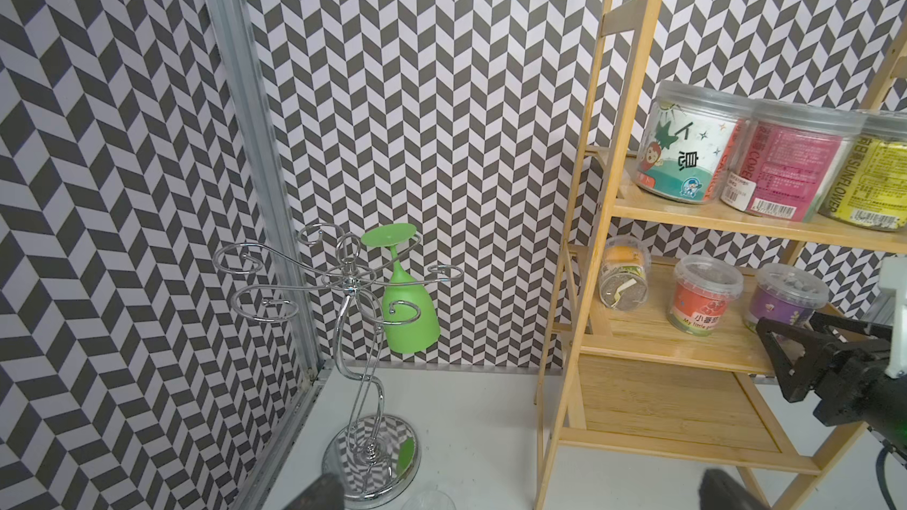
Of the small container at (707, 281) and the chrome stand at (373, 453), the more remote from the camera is the chrome stand.
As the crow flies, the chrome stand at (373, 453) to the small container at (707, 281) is 52.5 centimetres.
